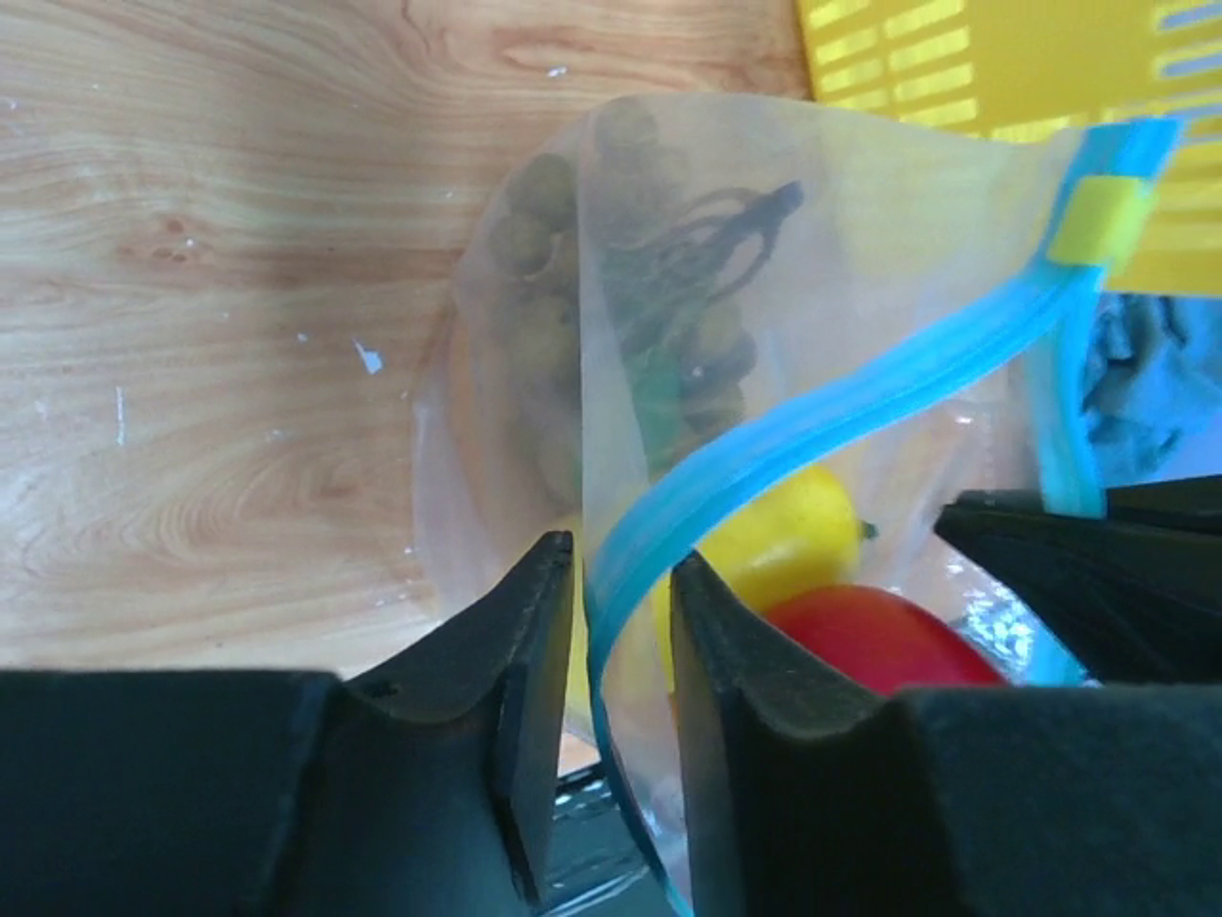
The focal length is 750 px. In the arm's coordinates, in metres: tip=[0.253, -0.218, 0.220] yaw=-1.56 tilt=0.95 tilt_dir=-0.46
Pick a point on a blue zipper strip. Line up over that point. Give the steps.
Blue zipper strip: at (707, 482)
Going straight down, the gripper lands at: (372, 475)
Offset right in the image ≈ 0.001 m
Offset up in the image ≈ 0.018 m
Image right, in the arm's axes = (cos(yaw), sin(yaw)) = (cos(-1.56), sin(-1.56)) = (0.011, -1.000)
Image up, in the arm's axes = (-sin(yaw), cos(yaw)) = (1.000, 0.011)
Move = offset right × image right + offset up × image up = 0.001 × (0.011, -1.000) + 0.018 × (1.000, 0.011) = (0.018, -0.001) m
New position = tip + move = (0.253, -0.218) + (0.018, -0.001) = (0.271, -0.219) m
Distance to move = √(0.018² + (-0.001)²) = 0.018 m
Lined up already (within 0.02 m)? 0.018 < 0.02, so yes
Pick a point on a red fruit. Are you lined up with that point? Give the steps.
Red fruit: at (867, 631)
Going straight down, the gripper lands at: (372, 475)
Offset right in the image ≈ 0.061 m
Offset up in the image ≈ -0.020 m
Image right, in the arm's axes = (cos(yaw), sin(yaw)) = (cos(-1.56), sin(-1.56)) = (0.011, -1.000)
Image up, in the arm's axes = (-sin(yaw), cos(yaw)) = (1.000, 0.011)
Move = offset right × image right + offset up × image up = 0.061 × (0.011, -1.000) + (-0.020) × (1.000, 0.011) = (-0.019, -0.061) m
New position = tip + move = (0.253, -0.218) + (-0.019, -0.061) = (0.234, -0.279) m
Distance to move = √((-0.019)² + (-0.061)²) = 0.064 m
Lined up (within 0.02 m)? 0.064 ≥ 0.02, so no
